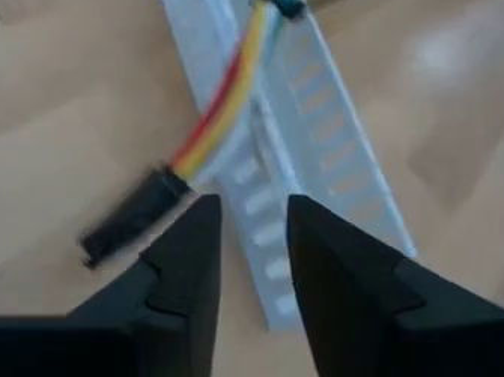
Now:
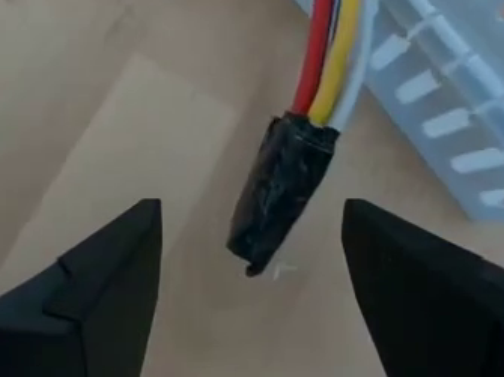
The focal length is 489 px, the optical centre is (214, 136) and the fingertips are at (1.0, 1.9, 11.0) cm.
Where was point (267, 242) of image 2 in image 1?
[108, 246]
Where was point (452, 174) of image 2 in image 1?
[263, 281]
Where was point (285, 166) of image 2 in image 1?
[147, 197]
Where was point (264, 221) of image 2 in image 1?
[114, 230]
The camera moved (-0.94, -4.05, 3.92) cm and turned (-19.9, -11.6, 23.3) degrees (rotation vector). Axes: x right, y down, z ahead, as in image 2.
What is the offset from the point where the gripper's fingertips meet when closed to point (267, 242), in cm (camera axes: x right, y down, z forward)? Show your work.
Same point in image 1: (108, 246)
Lens distortion: small
With the camera's turn undone = (108, 246) rotated by (19.9, 11.6, -23.3) degrees = (224, 90)
Disparity in y = 90 - 242 = -152 px
Pixels from centre = 90 - 136 = -46 px
Depth = (focal length * move down - pixels from centre * move ahead) / disparity = (489 * (-4.05) - (-46) * 3.92) / (-152) = (-1980.45 - (-180.32)) / (-152) = -1800.13 / (-152) = 11.8 cm
Right of the camera = (x - centre x) * depth / focal length = (267 - 214) * 11.8 / 489 = 1.3 cm
Down from the camera = (y - centre y) * depth / focal length = (242 - 136) * 11.8 / 489 = 2.6 cm
From the fingertips = (right, down, depth) - fingertips = (1.3, 2.6, 11.8) - (1.0, 1.9, 11.0) = (0.3, 0.7, 0.8) cm
Between the fingers? maybe
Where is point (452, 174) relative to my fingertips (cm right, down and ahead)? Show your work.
Same point in image 1: (263, 281)
Lens distortion: small
With the camera's turn undone = (263, 281) rotated by (19.9, 11.6, -23.3) degrees = (382, 62)
Disparity in y = 62 - 174 = -112 px
Pixels from centre = 62 - 136 = -74 px
Depth = (focal length * move down - pixels from centre * move ahead) / disparity = (489 * (-4.05) - (-74) * 3.92) / (-112) = (-1980.45 - (-290.08)) / (-112) = -1690.37 / (-112) = 15.1 cm
Right of the camera = (x - centre x) * depth / focal length = (452 - 214) * 15.1 / 489 = 7.3 cm
Down from the camera = (y - centre y) * depth / focal length = (174 - 136) * 15.1 / 489 = 1.2 cm
From the fingertips = (right, down, depth) - fingertips = (7.3, 1.2, 15.1) - (1.0, 1.9, 11.0) = (6.3, -0.7, 4.1) cm
Between the fingers? no
